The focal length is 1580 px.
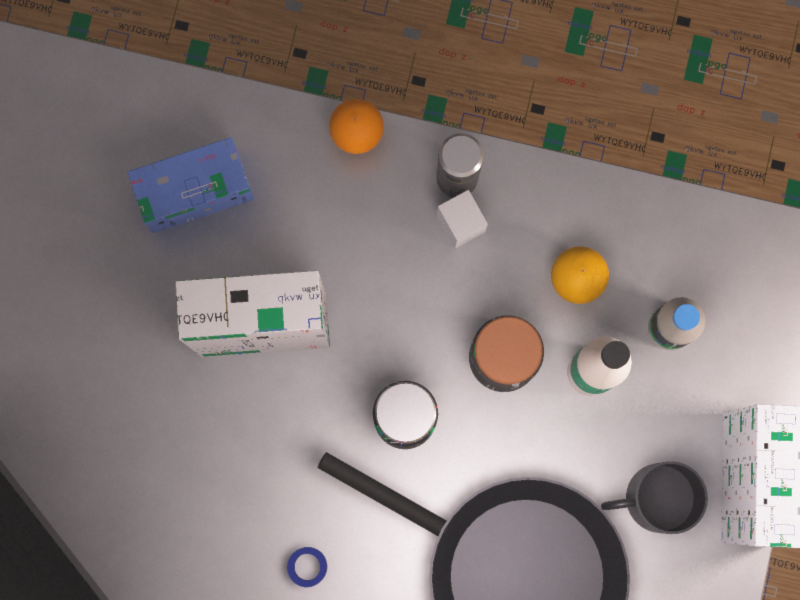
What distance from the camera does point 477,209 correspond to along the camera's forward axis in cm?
192.5

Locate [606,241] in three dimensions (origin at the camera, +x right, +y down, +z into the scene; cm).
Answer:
(26.0, -7.4, 198.3)

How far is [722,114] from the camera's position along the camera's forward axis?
2830 millimetres

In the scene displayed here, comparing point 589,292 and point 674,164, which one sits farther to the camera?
point 674,164

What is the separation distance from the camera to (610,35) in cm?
284.9

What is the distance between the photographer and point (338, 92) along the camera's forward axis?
2.835m

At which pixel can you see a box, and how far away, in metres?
(190, 185), 1.918 metres

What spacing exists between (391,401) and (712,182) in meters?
1.178

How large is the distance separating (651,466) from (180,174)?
0.668 metres

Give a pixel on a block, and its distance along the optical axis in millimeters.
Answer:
[461,219], 1924 millimeters

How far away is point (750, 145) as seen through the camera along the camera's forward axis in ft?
9.260

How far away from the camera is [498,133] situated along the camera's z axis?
111.22 inches

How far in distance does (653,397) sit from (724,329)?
0.407 ft

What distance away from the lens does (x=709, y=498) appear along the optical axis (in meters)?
1.941

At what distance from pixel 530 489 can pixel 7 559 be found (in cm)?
64.2

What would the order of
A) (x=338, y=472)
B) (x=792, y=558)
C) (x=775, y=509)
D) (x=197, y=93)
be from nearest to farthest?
(x=775, y=509)
(x=338, y=472)
(x=197, y=93)
(x=792, y=558)

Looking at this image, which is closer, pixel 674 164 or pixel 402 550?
pixel 402 550

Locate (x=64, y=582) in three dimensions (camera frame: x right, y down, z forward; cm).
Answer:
(-40.7, 34.3, 191.4)

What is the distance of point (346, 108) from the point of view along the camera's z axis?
6.382 feet
